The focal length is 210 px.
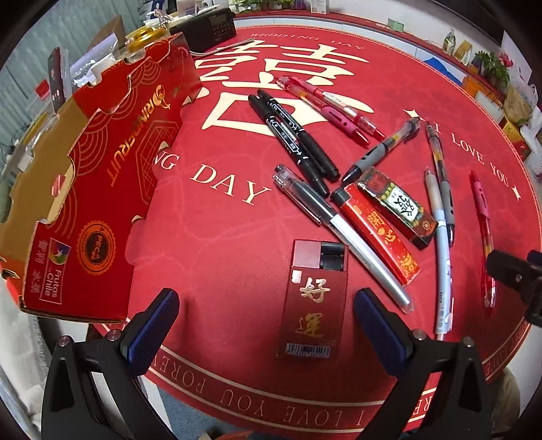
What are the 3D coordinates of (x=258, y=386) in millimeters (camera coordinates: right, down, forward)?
(-4, 92, 99)

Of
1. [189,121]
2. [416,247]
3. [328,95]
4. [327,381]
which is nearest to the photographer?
[327,381]

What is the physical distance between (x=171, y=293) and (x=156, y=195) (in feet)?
0.315

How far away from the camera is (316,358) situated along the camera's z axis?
102 mm

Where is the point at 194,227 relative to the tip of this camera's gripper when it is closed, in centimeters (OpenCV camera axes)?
(-5.0, -3.7, 1.2)

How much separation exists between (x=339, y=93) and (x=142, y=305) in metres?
0.275

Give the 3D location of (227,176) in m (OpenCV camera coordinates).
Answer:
(-0.030, -0.042, 0.155)

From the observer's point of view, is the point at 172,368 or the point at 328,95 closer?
the point at 172,368

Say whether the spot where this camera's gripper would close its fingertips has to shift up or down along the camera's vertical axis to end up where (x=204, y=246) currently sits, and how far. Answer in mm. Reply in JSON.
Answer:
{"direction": "up", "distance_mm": 24}

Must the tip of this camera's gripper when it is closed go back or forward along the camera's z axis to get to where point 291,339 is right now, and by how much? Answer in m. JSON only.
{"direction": "back", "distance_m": 0.031}

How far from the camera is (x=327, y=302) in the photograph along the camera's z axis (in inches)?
4.08

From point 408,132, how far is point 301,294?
0.176 meters

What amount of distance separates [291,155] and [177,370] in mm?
173

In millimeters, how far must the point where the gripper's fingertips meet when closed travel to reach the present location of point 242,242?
31

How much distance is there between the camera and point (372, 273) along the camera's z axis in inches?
4.36

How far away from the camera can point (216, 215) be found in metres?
0.144

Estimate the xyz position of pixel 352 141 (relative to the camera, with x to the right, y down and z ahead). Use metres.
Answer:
(0.074, -0.076, 0.154)

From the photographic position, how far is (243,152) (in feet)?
0.533

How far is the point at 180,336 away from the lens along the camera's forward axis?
0.115m

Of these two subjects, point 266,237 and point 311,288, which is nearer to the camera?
point 311,288

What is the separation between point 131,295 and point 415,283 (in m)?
0.202

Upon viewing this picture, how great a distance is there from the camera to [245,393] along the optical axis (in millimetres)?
97

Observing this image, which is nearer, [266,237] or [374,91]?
[266,237]

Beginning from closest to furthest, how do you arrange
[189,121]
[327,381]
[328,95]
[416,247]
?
[327,381] → [416,247] → [328,95] → [189,121]

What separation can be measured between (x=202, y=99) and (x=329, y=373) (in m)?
0.292

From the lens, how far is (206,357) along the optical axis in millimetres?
109

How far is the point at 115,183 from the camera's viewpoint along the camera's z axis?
11.3 centimetres
